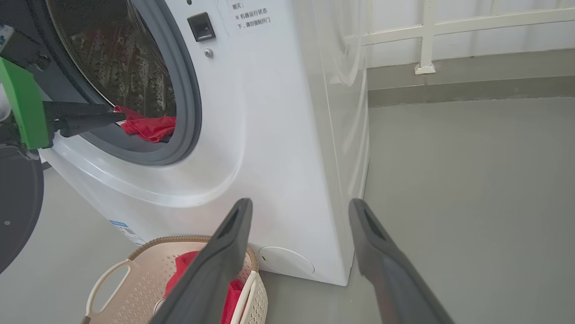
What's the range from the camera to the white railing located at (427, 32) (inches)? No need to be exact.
31 inches
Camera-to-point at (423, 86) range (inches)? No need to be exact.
31 inches
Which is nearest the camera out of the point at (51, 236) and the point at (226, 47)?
the point at (226, 47)
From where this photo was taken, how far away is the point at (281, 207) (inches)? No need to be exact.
13 inches
